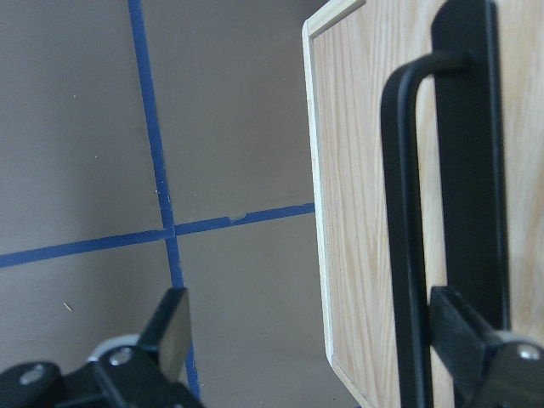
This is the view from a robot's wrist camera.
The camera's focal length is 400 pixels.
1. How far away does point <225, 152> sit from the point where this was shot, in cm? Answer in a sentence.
In this image, the depth of point <225, 152> is roughly 35 cm.
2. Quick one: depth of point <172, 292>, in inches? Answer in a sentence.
The range from the camera to point <172, 292> is 5 in.
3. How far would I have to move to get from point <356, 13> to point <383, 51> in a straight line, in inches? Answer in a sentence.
The distance from point <356, 13> to point <383, 51> is 2 in.
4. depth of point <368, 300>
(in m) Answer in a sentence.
The distance between the lens and point <368, 300> is 0.31 m.
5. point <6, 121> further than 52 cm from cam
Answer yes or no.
No.
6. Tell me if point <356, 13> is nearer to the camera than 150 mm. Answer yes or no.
No.
